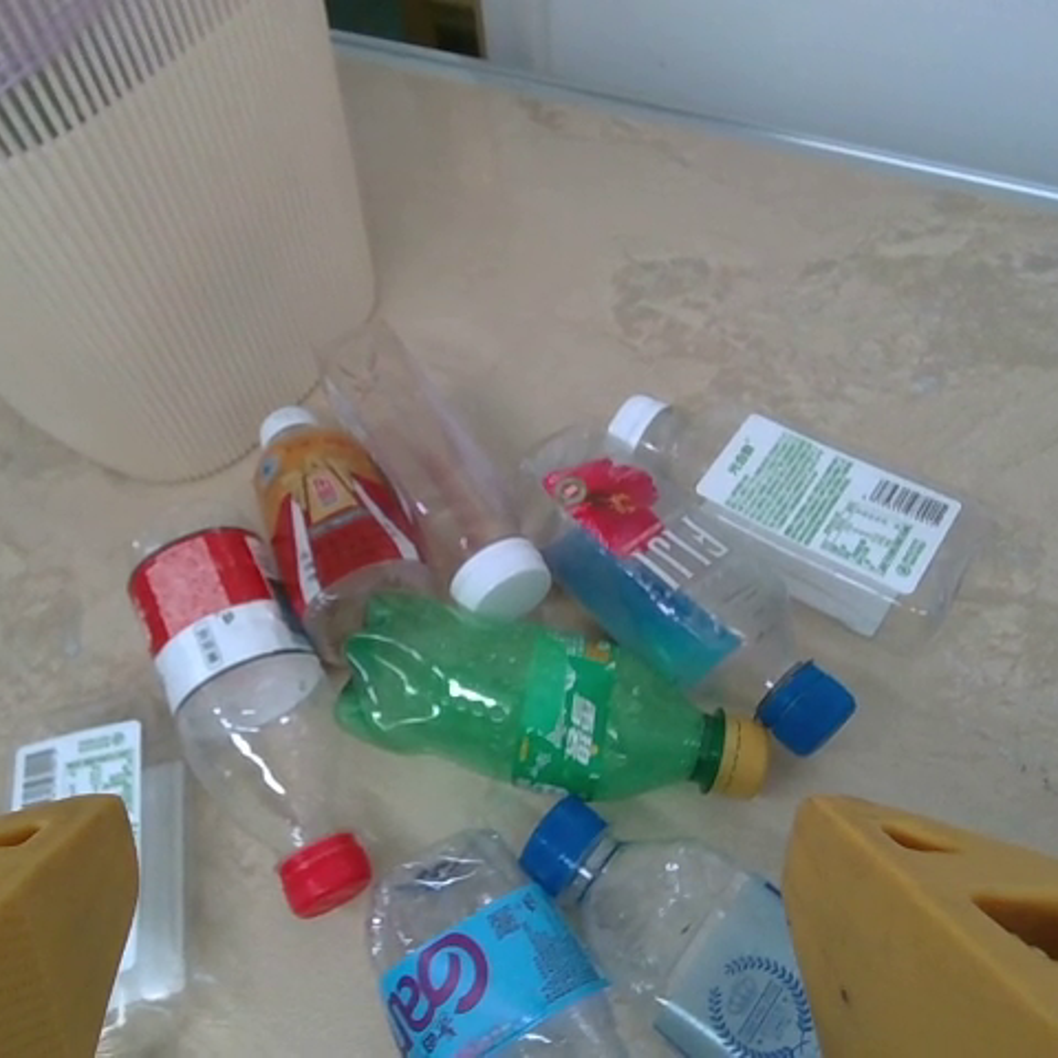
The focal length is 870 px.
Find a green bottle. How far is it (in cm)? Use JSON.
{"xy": [525, 695], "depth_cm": 31.2}
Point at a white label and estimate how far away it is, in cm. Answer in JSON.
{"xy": [834, 519], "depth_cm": 35.2}
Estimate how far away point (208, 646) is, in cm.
33.4
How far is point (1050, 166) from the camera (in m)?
0.559
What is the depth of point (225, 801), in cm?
32.8
